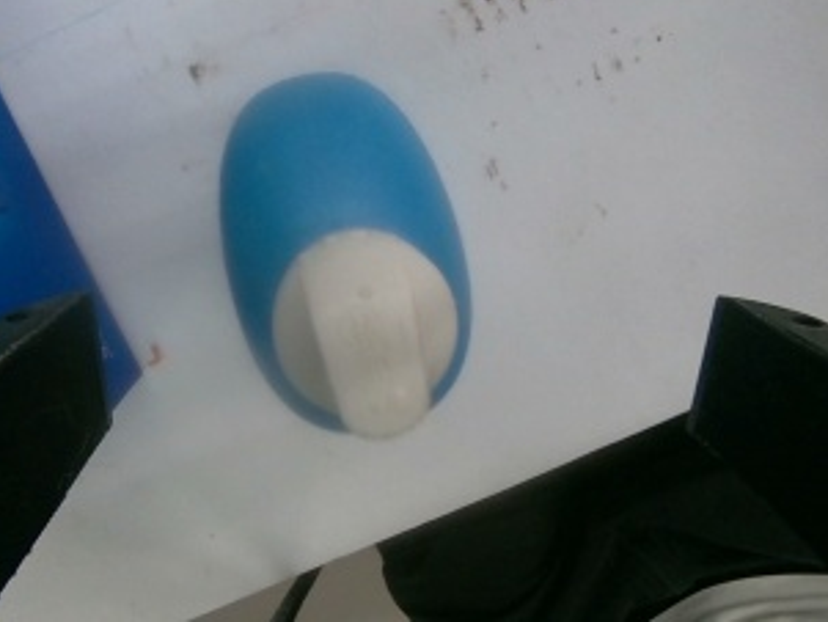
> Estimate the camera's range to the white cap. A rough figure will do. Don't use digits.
ten centimetres
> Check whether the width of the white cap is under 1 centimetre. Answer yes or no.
no
